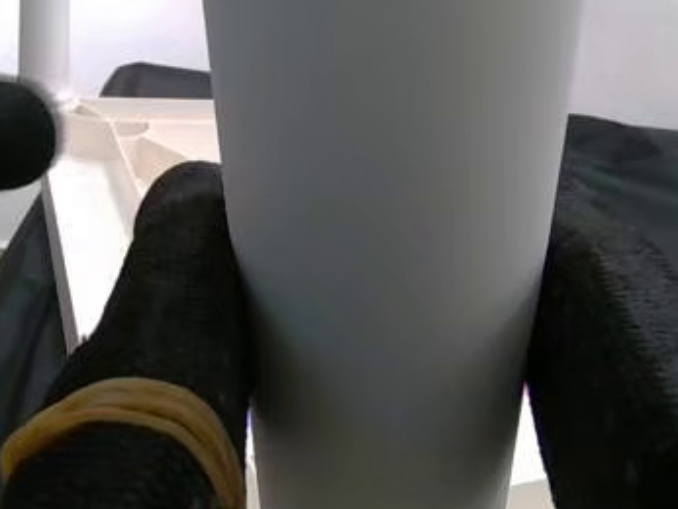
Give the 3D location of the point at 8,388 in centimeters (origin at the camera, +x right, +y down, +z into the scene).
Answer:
(-14.8, 6.0, 35.4)

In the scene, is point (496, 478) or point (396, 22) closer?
point (396, 22)

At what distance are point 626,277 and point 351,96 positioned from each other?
0.098 feet

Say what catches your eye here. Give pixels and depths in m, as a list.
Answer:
- leg (406, 175): 0.065 m

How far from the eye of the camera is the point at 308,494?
0.09 metres

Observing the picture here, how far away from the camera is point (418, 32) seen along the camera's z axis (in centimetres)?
5.9

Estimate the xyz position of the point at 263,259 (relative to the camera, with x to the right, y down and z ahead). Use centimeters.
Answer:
(-0.7, 0.0, 7.4)

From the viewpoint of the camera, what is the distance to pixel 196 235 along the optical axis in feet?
0.26

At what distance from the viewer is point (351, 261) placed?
6.9 cm

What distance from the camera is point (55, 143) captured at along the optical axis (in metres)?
0.16

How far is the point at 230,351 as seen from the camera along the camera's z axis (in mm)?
72

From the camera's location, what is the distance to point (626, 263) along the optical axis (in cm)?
7.3

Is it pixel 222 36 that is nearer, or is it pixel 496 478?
pixel 222 36

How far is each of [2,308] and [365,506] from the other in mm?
341

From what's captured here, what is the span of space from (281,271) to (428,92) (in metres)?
0.02

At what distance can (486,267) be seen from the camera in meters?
0.07

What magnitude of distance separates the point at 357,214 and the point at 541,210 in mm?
18
